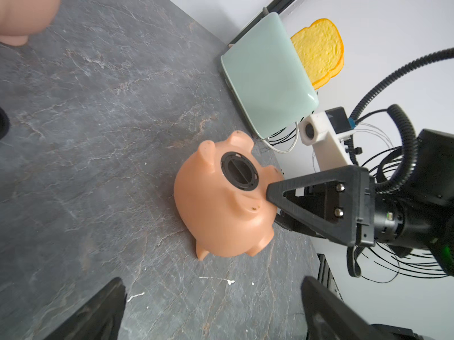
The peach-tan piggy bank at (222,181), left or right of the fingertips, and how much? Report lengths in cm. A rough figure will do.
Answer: right: 1 cm
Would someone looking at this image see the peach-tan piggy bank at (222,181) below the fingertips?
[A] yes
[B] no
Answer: B
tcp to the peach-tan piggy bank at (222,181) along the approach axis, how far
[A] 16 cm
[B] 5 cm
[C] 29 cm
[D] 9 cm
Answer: D
